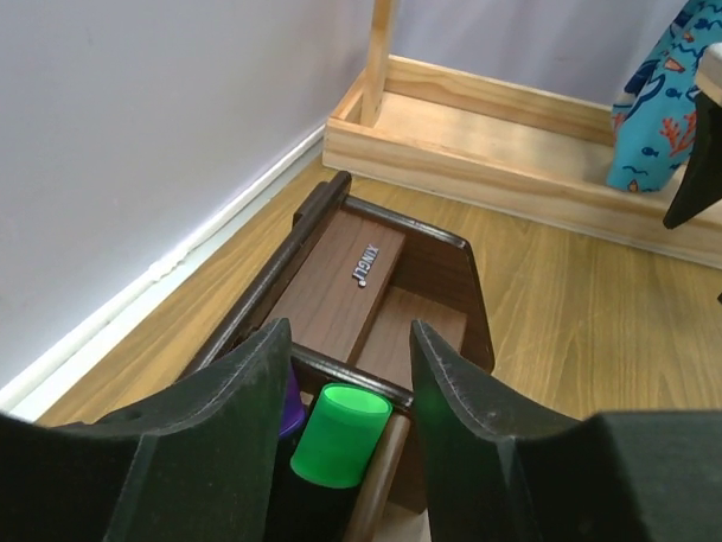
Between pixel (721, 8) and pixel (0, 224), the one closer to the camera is pixel (0, 224).
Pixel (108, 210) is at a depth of 32 centimeters.
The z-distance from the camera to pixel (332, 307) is 20 centimeters.
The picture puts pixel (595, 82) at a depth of 69 centimeters.
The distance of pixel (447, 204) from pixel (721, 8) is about 29 centimeters.
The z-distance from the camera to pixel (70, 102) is 27 centimeters.
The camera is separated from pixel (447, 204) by 50 centimeters.
